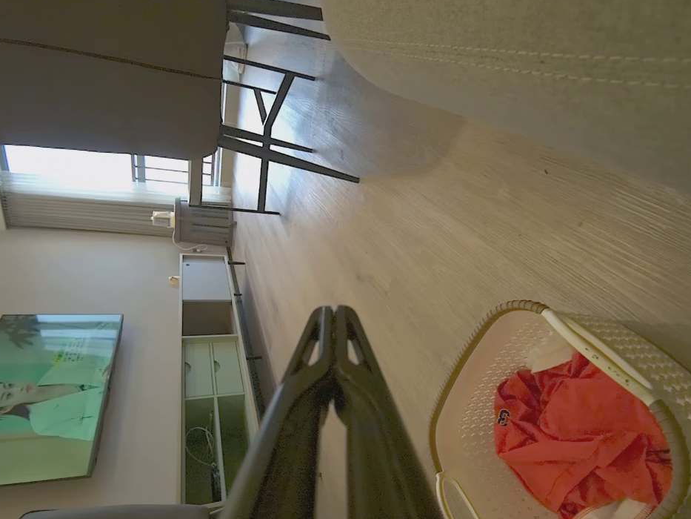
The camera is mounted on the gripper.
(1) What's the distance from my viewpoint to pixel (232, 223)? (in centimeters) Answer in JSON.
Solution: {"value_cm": 396.0}
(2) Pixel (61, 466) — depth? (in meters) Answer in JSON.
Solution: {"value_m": 1.709}
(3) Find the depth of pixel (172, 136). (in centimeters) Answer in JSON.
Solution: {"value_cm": 88.0}
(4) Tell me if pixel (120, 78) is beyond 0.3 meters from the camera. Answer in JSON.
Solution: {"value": true}
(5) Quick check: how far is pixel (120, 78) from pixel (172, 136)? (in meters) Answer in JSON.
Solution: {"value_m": 0.162}
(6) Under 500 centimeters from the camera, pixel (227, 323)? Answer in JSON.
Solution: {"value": true}
